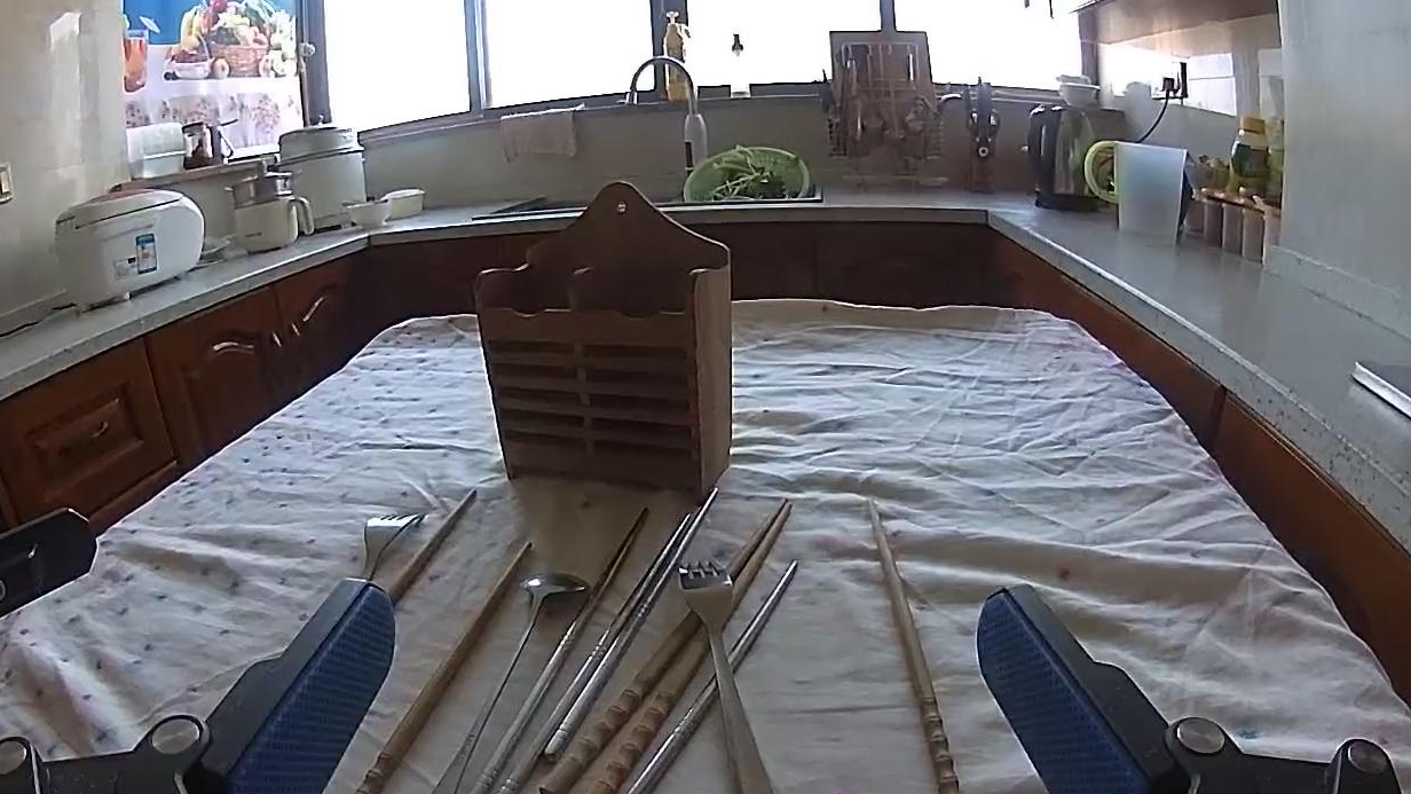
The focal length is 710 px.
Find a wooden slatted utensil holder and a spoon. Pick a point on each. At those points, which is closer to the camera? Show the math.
Wooden slatted utensil holder: at (606, 337), depth ≈ 40.7 cm
Spoon: at (549, 586), depth ≈ 34.5 cm
Depths: 34.5 < 40.7
Answer: spoon
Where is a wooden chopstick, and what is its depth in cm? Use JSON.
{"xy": [892, 575], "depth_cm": 32.9}
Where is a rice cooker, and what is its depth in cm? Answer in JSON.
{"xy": [116, 244], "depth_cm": 104.6}
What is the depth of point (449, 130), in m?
2.04
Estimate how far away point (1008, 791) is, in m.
0.20
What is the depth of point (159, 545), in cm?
36.8
